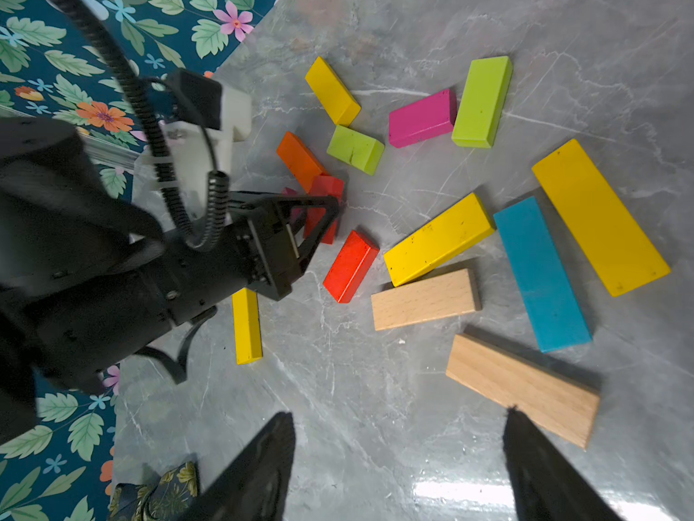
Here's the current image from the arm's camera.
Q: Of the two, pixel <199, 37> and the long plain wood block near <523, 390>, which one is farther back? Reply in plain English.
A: The more distant is pixel <199, 37>.
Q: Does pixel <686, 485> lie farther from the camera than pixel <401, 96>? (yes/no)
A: No
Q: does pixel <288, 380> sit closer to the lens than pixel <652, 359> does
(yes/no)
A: No
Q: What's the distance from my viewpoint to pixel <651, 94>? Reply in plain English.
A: 6.3in or so.
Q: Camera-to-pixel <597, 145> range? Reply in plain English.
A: I'd say 6.9in.
